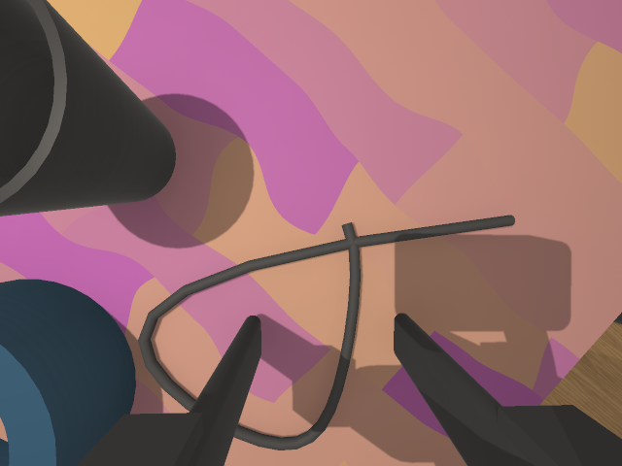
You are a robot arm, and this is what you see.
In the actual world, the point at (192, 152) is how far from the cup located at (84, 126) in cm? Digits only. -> 7.2
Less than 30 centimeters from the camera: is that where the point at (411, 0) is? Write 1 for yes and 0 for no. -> 1
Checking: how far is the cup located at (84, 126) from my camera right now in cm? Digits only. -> 7.5
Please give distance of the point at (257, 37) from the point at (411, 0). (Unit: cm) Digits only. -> 8.3
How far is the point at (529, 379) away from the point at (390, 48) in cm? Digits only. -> 19.8
